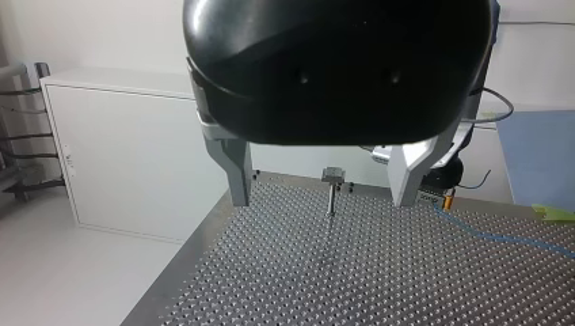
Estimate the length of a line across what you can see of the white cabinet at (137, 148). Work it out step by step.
Physical size ≈ 76.5 cm
Endpoints: (117, 68), (160, 238)
Size in pixels = √((160 − 117)² + (238 − 68)²) = 175 px
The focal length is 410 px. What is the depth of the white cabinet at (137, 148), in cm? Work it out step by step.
Depth = focal length × physical size ÷ size in pixels = 410 × 76.5 ÷ 175 = 179.2 cm
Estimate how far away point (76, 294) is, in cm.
160.2
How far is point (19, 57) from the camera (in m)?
1.876
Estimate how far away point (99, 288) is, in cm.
163.5
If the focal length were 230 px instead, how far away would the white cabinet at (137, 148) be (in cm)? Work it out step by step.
Depth = focal length × physical size ÷ size in pixels = 230 × 76.5 ÷ 175 = 100.5 cm
